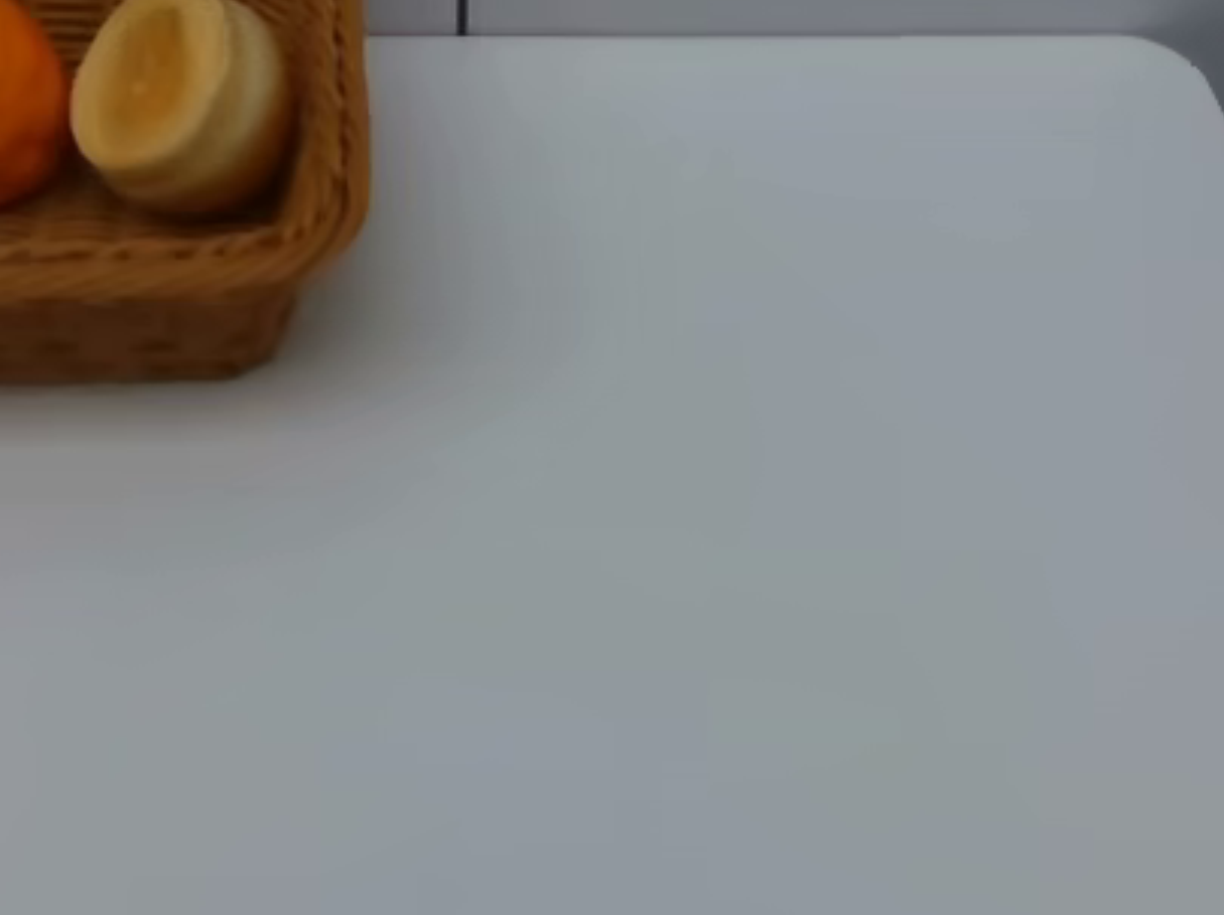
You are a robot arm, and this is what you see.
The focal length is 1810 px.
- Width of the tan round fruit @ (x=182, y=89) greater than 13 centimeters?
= Nope
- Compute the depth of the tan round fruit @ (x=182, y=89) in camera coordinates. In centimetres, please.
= 54.8
